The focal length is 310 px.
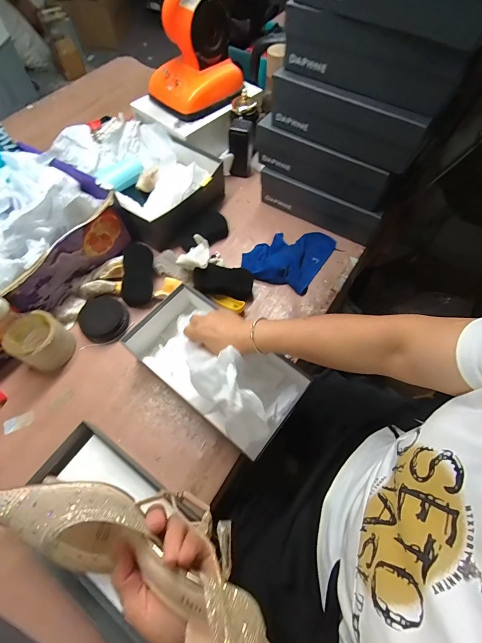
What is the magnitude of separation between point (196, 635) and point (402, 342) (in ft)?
1.122

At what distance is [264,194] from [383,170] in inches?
11.34

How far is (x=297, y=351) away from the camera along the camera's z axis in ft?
1.494

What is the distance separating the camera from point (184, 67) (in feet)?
2.432

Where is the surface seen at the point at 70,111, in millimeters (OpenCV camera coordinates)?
(-537, -662, 975)

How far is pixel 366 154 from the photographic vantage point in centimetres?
57.8

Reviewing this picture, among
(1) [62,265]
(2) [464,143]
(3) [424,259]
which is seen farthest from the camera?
(3) [424,259]

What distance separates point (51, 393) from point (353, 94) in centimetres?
76.0

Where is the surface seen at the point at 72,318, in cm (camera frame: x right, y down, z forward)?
(-34.2, -0.7, 64.4)

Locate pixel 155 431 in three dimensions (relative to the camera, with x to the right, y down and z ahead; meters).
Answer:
(-0.149, 0.192, 0.561)

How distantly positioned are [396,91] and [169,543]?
0.756 metres

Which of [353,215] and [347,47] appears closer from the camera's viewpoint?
[347,47]

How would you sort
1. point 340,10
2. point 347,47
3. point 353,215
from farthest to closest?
point 353,215 > point 347,47 > point 340,10

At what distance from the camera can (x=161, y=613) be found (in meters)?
0.272

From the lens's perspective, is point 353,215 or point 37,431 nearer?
point 37,431

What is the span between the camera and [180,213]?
68.0cm

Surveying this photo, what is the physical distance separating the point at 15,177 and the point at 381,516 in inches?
32.29

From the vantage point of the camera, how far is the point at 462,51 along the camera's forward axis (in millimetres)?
425

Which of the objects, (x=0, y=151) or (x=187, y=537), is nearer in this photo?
(x=187, y=537)

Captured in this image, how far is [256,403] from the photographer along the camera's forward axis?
465 mm

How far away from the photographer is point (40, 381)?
61.0cm

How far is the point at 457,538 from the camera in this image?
227mm

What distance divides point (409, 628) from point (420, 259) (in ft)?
3.344
